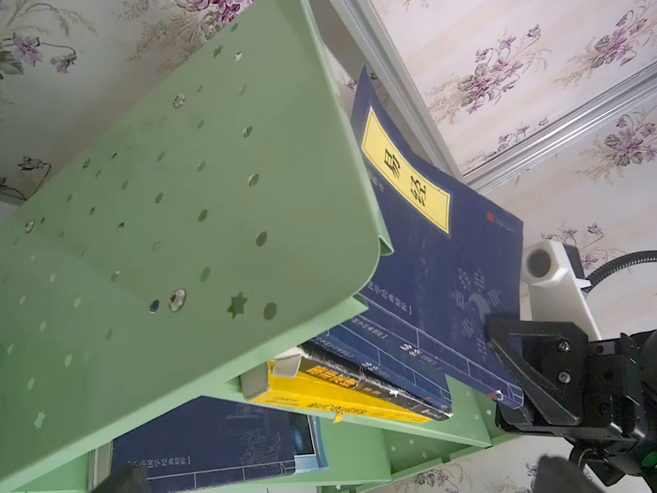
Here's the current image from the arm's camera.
[request] Depth estimate for the surface at column 63, row 241, please. Give it in cm.
[reply] 25.5
[request] Does the gap between the lens and the black book at pixel column 375, row 383 exceed 40 cm? Return a boolean.
[reply] False
[request] distance camera the yellow book at pixel column 319, row 401
Give it in cm.
[reply] 19.4
[request] Along the viewing direction, how far away is the surface at column 213, row 164? Give it in cm.
[reply] 19.7
[request] Is distance camera to the surface at column 512, row 21 smaller than 100 cm? Return a boolean.
[reply] True
[request] How much distance separates the camera from the surface at column 256, row 452? Give it in cm.
[reply] 34.6
[request] From the camera's point of view, which is nearer: the surface at column 430, row 449 or the surface at column 239, row 64?
[reply] surface at column 239, row 64
[request] What's the distance to the surface at column 429, row 400 from the camera position? Give it in cm.
[reply] 26.7
